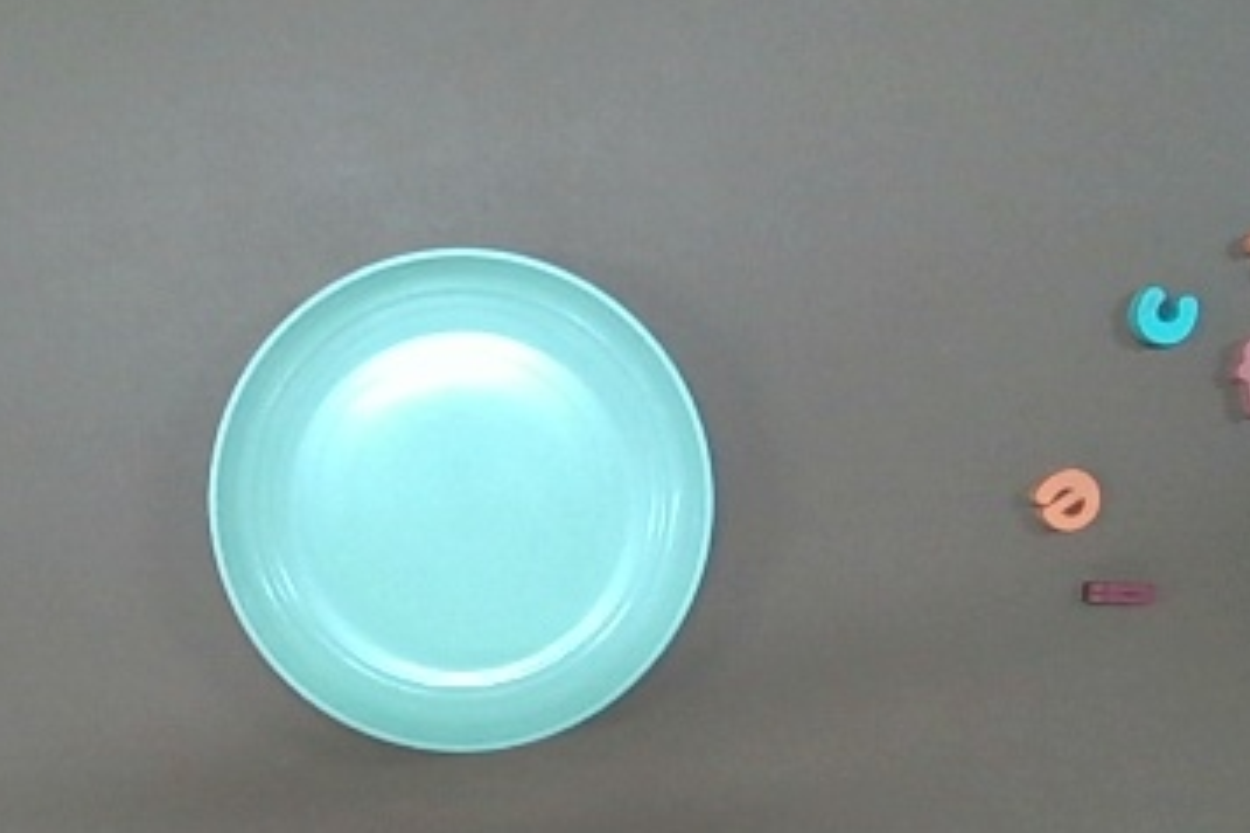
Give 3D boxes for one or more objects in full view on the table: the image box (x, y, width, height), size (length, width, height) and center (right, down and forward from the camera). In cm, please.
1. mint green plate: [210, 248, 504, 504]; [19.4, 19.3, 2.0]; [-6.7, 3.6, 54.5] cm

